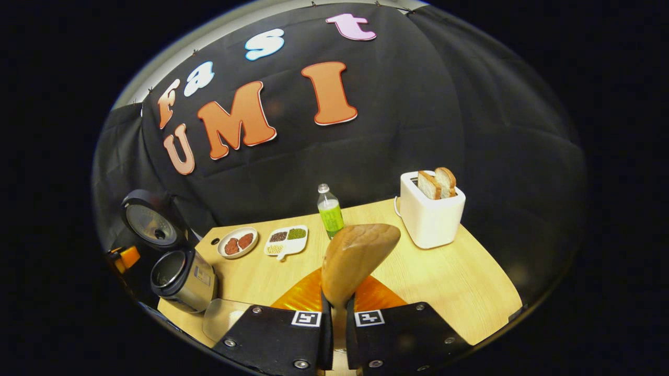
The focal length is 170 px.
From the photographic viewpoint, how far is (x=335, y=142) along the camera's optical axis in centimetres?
60.5

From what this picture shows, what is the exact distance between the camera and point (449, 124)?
0.540 m

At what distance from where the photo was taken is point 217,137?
574 millimetres

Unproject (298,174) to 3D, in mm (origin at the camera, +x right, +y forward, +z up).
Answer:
(-151, 663, 77)

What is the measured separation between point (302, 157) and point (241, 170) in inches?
11.43

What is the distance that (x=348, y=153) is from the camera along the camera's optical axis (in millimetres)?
622

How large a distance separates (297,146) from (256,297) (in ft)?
1.952

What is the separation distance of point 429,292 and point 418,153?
0.572 m

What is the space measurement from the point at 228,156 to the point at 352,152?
0.537m

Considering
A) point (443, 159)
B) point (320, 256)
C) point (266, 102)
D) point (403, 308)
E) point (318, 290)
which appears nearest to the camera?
point (403, 308)

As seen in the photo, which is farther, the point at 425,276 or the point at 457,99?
the point at 457,99

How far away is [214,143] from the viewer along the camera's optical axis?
22.96 inches

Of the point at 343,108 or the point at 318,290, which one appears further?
the point at 343,108

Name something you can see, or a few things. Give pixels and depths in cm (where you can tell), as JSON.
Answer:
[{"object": "cooker", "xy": [181, 276]}, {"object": "white toaster", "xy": [430, 209], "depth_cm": 31.3}, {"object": "wooden table", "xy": [460, 282], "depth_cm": 23.3}, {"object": "clear container", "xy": [222, 318]}, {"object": "green bottle", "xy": [331, 211], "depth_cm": 44.3}, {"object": "spoon bowl", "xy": [358, 258], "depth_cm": 7.9}]

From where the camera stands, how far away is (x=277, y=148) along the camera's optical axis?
2.012ft

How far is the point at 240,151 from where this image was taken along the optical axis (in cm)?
61.3

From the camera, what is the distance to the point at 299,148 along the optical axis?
61.6 cm

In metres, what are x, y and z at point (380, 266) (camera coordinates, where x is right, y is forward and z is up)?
(0.110, 0.364, -0.210)
